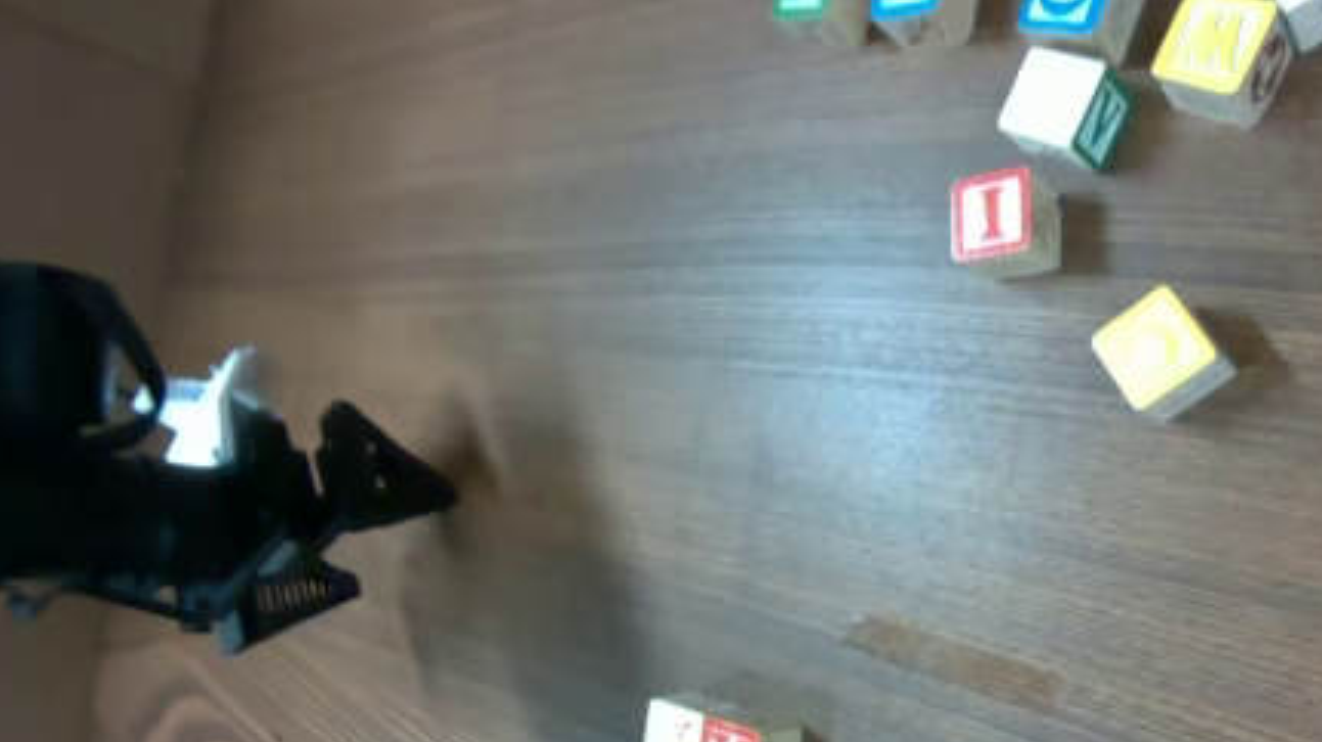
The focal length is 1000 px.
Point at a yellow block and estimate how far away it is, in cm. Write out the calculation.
Location: (1222, 29)
Opposite edges: (1175, 19), (1251, 57)
Apparent size = √((1251 - 1175)² + (57 - 19)²) = 85 px
Actual size ≈ 2.8 cm
Depth = focal length × actual size / apparent size = 1000 × 2.8 / 85 = 32.9 cm
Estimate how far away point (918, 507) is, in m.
0.392
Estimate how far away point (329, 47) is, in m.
0.698
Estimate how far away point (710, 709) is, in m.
0.414
